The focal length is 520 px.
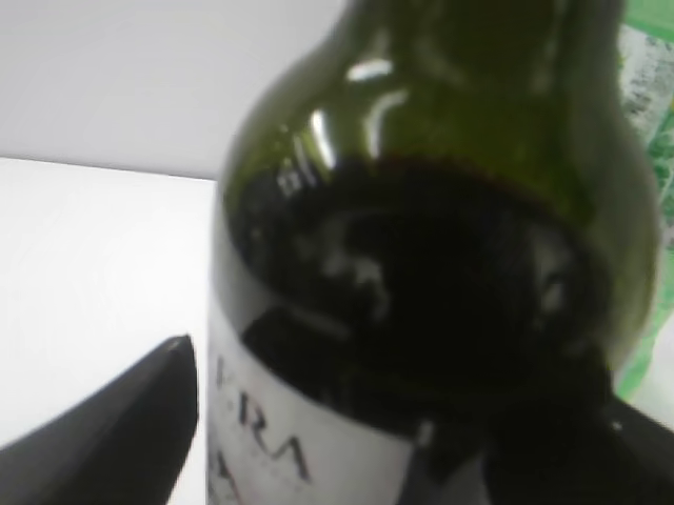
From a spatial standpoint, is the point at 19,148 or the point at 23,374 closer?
the point at 23,374

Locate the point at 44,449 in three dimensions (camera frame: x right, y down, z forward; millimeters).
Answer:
(-42, 30, 74)

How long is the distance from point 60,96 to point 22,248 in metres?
0.12

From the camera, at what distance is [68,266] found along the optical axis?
0.25m

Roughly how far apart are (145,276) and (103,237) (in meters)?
0.04

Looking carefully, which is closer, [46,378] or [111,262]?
[46,378]

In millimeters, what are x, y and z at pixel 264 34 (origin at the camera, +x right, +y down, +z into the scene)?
(-46, -124, 316)

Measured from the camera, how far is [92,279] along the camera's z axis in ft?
0.80

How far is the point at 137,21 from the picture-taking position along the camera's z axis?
0.31 meters

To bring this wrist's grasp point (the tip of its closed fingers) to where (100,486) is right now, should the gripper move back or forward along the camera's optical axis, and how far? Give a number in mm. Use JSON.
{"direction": "back", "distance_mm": 42}

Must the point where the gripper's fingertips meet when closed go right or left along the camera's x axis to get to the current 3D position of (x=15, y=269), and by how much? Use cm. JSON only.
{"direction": "left", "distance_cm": 15.3}

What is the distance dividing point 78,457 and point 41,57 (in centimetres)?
31.9

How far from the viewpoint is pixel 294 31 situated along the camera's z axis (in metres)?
0.32

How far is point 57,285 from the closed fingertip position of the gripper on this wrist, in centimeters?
17.6

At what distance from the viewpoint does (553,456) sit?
9.3 cm

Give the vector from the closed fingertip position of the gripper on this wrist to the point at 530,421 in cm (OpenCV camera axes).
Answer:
(3.5, 0.4, -1.8)

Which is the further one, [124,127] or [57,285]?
[124,127]

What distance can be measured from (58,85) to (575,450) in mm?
351

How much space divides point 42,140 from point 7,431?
227mm

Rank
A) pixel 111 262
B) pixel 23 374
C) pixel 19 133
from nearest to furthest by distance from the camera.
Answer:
pixel 23 374, pixel 111 262, pixel 19 133

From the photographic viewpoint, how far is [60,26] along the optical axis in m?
0.31

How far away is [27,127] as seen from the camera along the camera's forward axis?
0.34m

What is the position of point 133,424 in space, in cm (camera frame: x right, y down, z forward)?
(-3.5, 3.2, 8.9)

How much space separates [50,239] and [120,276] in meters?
0.05

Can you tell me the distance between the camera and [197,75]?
1.080ft

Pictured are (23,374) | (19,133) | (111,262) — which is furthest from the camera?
(19,133)

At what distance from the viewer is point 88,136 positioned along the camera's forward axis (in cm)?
34.5
